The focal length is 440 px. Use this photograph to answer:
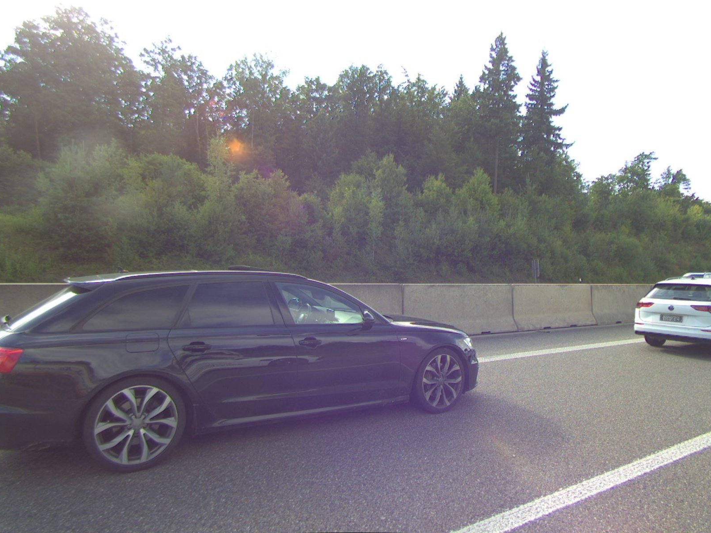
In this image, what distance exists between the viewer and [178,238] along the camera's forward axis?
91.4 ft

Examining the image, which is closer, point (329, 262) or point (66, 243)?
point (66, 243)

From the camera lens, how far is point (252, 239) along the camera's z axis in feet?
105

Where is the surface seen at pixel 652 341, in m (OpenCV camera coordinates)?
(5.85, 1.43, 8.60)

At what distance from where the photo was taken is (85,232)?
25.6 metres

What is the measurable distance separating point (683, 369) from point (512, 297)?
15.3ft

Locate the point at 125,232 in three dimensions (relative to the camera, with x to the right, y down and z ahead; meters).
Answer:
(-13.83, -2.00, 26.34)

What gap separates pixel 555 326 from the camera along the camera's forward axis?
38.1ft

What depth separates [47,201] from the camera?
25.4 meters

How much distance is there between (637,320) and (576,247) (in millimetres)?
50660

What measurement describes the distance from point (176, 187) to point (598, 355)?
29.0m

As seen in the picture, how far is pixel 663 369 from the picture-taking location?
6.74 m

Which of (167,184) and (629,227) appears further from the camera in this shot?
(629,227)

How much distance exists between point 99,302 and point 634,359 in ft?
27.3

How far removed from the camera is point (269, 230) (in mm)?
32155

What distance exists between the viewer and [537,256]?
45976mm

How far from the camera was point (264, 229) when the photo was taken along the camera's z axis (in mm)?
31698

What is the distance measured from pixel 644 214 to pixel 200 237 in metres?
76.0

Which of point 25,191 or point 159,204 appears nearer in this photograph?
point 159,204

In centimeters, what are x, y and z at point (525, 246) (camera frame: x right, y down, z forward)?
(1771, -199, 4557)

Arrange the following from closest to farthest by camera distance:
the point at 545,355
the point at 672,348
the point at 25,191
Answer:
the point at 545,355, the point at 672,348, the point at 25,191

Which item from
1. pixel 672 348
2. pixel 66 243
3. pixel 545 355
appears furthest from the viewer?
pixel 66 243

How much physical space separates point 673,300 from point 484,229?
34483 mm
